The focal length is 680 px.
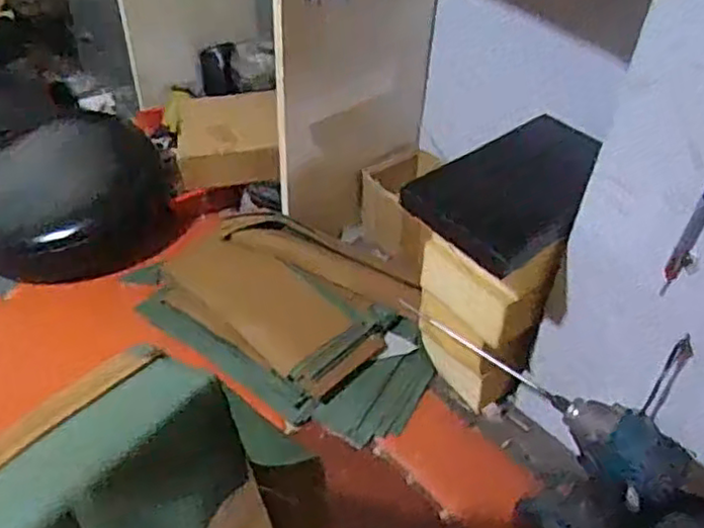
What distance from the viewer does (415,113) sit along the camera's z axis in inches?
45.39

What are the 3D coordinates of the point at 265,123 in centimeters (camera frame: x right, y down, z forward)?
(-14.4, -23.4, 115.3)

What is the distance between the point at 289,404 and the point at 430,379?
0.207 meters

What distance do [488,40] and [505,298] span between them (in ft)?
1.329

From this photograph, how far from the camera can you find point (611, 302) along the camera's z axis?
765 mm

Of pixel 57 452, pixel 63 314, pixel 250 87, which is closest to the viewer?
pixel 57 452

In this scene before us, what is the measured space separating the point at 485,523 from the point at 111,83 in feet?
3.855

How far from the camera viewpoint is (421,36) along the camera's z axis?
1064 millimetres

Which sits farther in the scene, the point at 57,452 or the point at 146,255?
the point at 146,255

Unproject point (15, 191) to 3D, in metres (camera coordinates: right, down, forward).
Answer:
(-0.554, -0.119, 1.165)

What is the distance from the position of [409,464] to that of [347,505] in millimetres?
96

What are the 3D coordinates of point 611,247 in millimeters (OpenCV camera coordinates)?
(284, -18, 733)

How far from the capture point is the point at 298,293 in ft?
3.539

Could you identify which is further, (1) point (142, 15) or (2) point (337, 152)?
(1) point (142, 15)

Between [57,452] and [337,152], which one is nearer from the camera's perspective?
[57,452]

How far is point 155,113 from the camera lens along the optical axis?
134.6 cm

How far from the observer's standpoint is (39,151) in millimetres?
1192

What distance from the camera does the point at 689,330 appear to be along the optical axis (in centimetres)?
69.8

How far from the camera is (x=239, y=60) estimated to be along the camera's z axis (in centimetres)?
135.7

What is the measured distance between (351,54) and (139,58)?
1.708 ft

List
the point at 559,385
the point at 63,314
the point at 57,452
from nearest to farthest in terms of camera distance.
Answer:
the point at 57,452, the point at 559,385, the point at 63,314

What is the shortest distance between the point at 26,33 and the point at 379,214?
2.723ft

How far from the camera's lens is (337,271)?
3.595 ft
